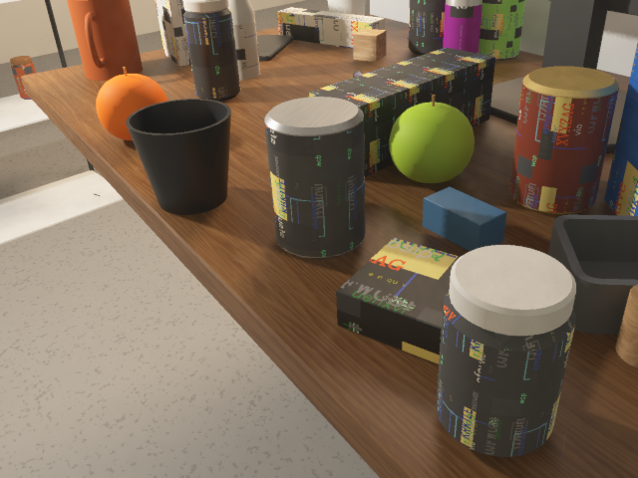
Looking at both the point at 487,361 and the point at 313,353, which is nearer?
the point at 487,361

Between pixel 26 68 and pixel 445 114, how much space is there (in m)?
1.650

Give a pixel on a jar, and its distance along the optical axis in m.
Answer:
[504,349], 0.278 m

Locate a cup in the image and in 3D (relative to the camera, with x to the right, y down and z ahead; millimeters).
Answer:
(186, 156), at (-111, -69, 524)

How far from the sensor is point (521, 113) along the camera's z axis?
1.686 feet

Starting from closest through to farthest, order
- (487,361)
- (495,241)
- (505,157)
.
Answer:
1. (487,361)
2. (495,241)
3. (505,157)

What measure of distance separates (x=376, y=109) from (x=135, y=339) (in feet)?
3.248

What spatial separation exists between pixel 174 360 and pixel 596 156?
3.375 ft

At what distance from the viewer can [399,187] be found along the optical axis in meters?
0.589

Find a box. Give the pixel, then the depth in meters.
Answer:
(325, 26), 1.048 meters

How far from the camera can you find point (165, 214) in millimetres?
566

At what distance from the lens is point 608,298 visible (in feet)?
1.256

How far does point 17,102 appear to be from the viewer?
6.117ft

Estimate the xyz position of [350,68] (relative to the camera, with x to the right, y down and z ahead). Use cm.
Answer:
(4.8, -25.8, 93.7)

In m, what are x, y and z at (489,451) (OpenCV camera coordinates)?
(0.087, 0.108, 0.313)

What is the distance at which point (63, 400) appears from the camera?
4.060ft

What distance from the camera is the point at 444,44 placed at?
0.923 metres

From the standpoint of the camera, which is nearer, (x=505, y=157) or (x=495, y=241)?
(x=495, y=241)

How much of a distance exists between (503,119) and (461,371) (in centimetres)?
49.5

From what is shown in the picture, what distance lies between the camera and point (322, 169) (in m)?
0.445
